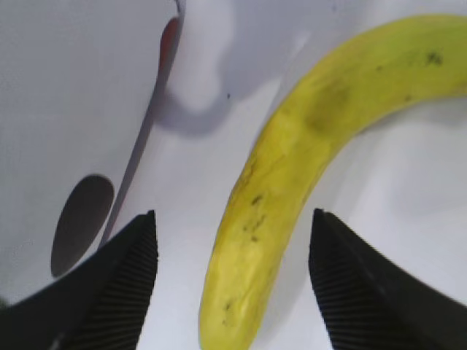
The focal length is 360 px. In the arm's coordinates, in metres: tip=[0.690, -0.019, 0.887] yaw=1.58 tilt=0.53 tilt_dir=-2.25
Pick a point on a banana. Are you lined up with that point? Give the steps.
Banana: pixel (292, 182)
Spot straight below the gripper: (258, 216)
Offset right in the image ≈ 0.012 m
Offset up in the image ≈ 0.014 m
Image right, in the arm's axes = (cos(yaw), sin(yaw)) = (cos(1.58), sin(1.58)) = (-0.009, 1.000)
Image up, in the arm's axes = (-sin(yaw), cos(yaw)) = (-1.000, -0.009)
Move = offset right × image right + offset up × image up = 0.012 × (-0.009, 1.000) + 0.014 × (-1.000, -0.009) = (-0.014, 0.012) m
Target = tip + move = (0.690, -0.019) + (-0.014, 0.012) = (0.676, -0.007) m
Distance to move = √((-0.014)² + 0.012²) = 0.018 m
Lined up (within 0.02 m)? 0.018 < 0.02, so yes
